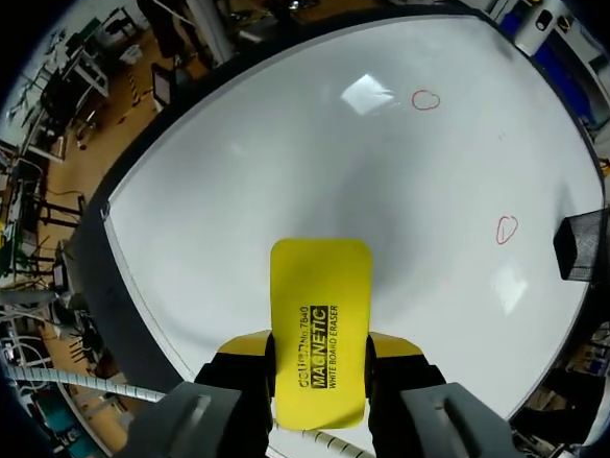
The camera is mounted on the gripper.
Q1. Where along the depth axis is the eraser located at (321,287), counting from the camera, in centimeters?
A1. 9

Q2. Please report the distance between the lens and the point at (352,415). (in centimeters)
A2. 8

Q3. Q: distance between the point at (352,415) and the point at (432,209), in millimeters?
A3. 165

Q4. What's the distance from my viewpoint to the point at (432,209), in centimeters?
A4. 16

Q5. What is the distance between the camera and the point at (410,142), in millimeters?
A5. 174

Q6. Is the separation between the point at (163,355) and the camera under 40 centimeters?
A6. Yes.

